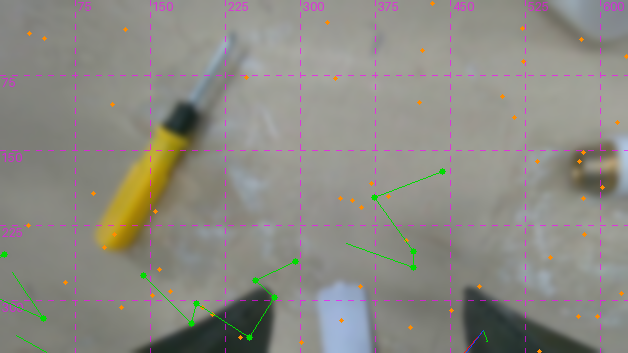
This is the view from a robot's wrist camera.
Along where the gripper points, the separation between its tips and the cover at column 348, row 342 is twenty-two millimetres.
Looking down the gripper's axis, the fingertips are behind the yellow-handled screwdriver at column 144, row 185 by ninety-one millimetres.
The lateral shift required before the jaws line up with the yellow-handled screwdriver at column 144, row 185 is one hundred twenty-eight millimetres left.
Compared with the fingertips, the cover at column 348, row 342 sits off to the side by eleven millimetres left.
